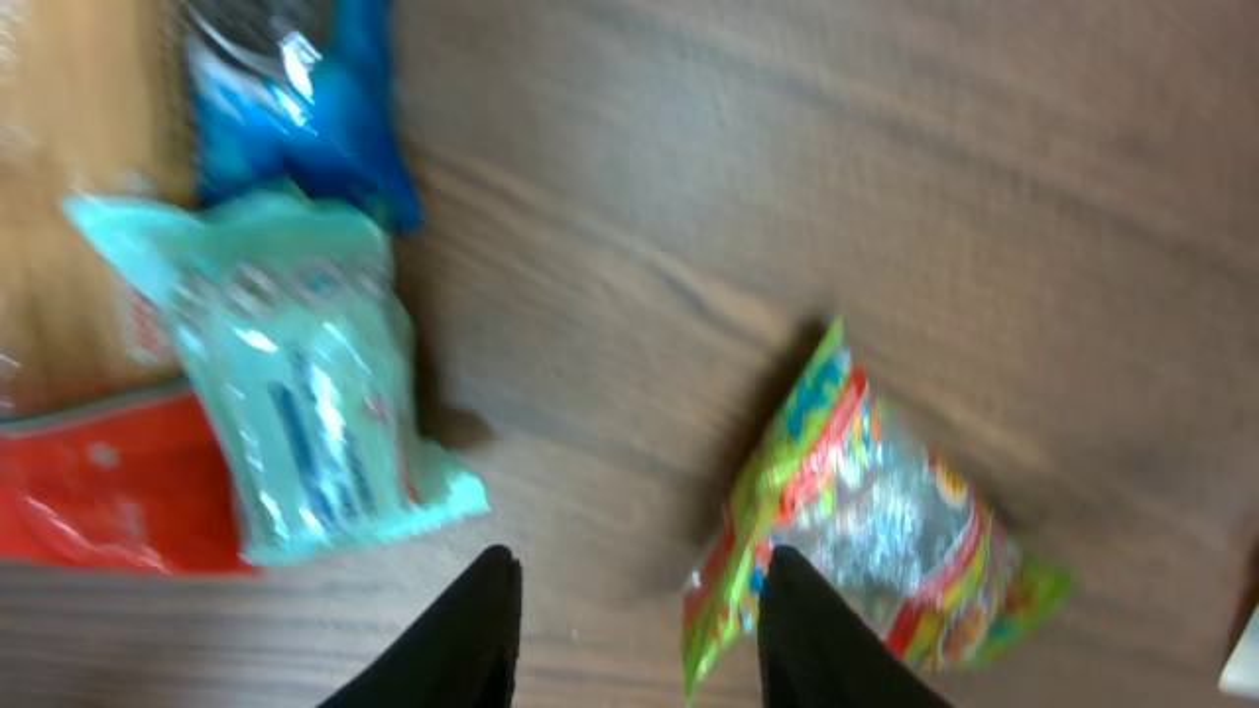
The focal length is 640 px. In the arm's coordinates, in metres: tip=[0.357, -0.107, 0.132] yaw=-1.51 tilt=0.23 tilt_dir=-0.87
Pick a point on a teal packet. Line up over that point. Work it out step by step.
Teal packet: pixel (264, 272)
Going straight down, the gripper lands at: (555, 325)
Offset right in the picture ≈ -0.076 m
Offset up in the picture ≈ 0.030 m
Picture right, in the arm's axes = (cos(yaw), sin(yaw)) = (cos(-1.51), sin(-1.51)) = (0.061, -0.998)
Picture up, in the arm's axes = (-sin(yaw), cos(yaw)) = (0.998, 0.061)
Move = offset right × picture right + offset up × picture up = -0.076 × (0.061, -0.998) + 0.030 × (0.998, 0.061) = (0.025, 0.078) m
New position = tip + move = (0.357, -0.107) + (0.025, 0.078) = (0.382, -0.029) m
Distance to move = √(0.025² + 0.078²) = 0.082 m
Lined up already (within 0.02 m)? 0.082 ≥ 0.02, so no
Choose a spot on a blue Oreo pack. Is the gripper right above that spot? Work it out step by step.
Blue Oreo pack: pixel (290, 65)
Going straight down, the gripper lands at: (555, 325)
Offset right in the picture ≈ -0.066 m
Offset up in the picture ≈ 0.080 m
Picture right, in the arm's axes = (cos(yaw), sin(yaw)) = (cos(-1.51), sin(-1.51)) = (0.061, -0.998)
Picture up, in the arm's axes = (-sin(yaw), cos(yaw)) = (0.998, 0.061)
Move = offset right × picture right + offset up × picture up = -0.066 × (0.061, -0.998) + 0.080 × (0.998, 0.061) = (0.076, 0.071) m
New position = tip + move = (0.357, -0.107) + (0.076, 0.071) = (0.433, -0.036) m
Distance to move = √(0.076² + 0.071²) = 0.104 m
Lined up (within 0.02 m)? 0.104 ≥ 0.02, so no
